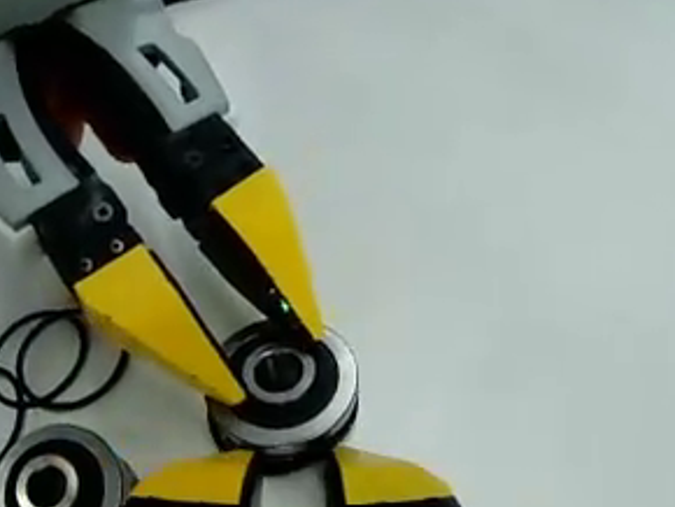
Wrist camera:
1. Is distance camera to the small metal wheel at column 292, row 384 smaller than 30 centimeters? Write 1 for yes and 0 for no.
1
2. closer to camera: the spot at column 434, row 461 or the spot at column 336, row 268?
The spot at column 434, row 461.
3. Estimate how far the spot at column 529, row 375 lies from the small metal wheel at column 292, row 384 in the physical scene. (in centimetres)
7.2 centimeters.
4. Which lies at a shorter distance from the camera: the spot at column 57, row 359 or the spot at column 629, row 412?
The spot at column 629, row 412.
5. Which one is more in the foreground, the spot at column 394, row 191 or the spot at column 529, row 375?
The spot at column 529, row 375.
6. What's the camera's distance to the spot at column 313, row 96? (in centimetres)
27.6 centimeters.
